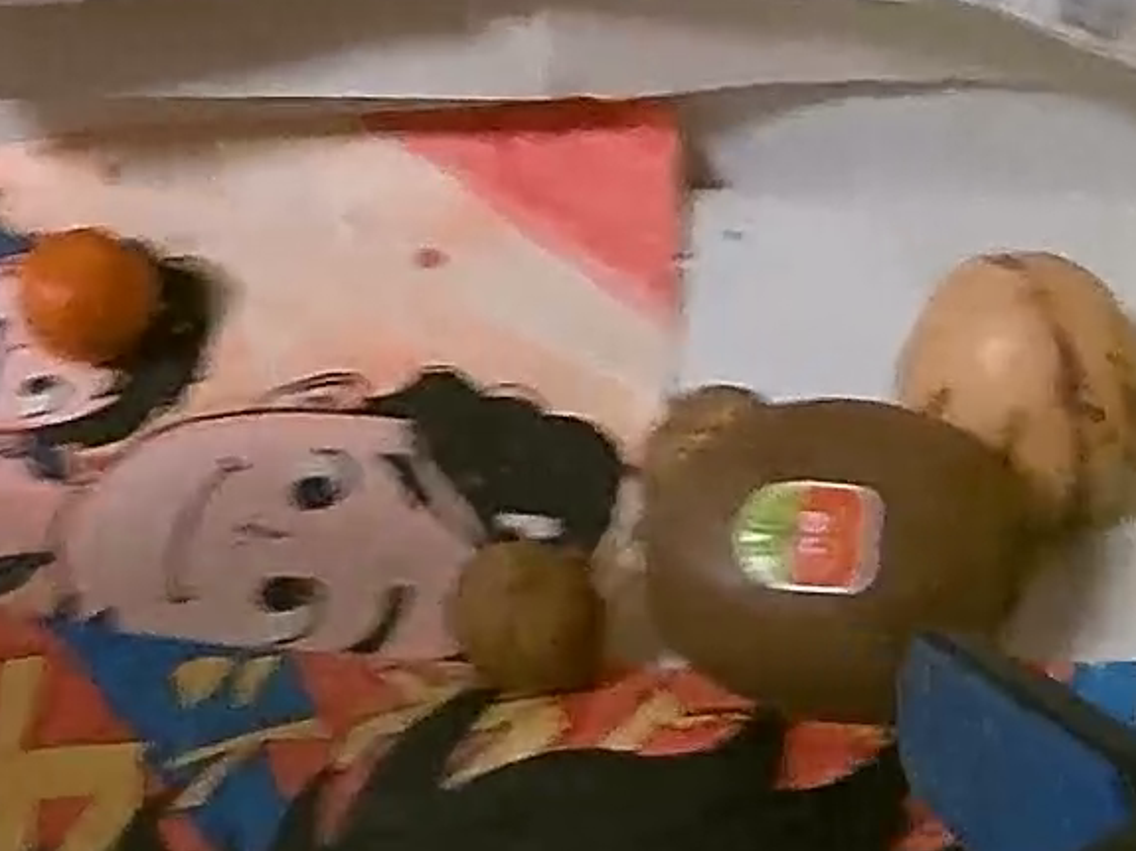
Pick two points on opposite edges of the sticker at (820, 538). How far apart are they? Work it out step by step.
Real size ≈ 2.4 cm
Edges: (731, 538), (882, 538)
Size in the image = 882 − 731 = 151 px
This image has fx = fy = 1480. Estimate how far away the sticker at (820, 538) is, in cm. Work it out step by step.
Distance = focal length × real size / size in the image = 1480 × 2.4 / 151 = 23.5 cm
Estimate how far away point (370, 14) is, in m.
0.343
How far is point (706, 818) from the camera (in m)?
0.233
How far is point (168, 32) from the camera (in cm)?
35.2
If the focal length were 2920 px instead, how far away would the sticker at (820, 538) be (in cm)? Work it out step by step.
Distance = focal length × real size / size in the image = 2920 × 2.4 / 151 = 46.4 cm
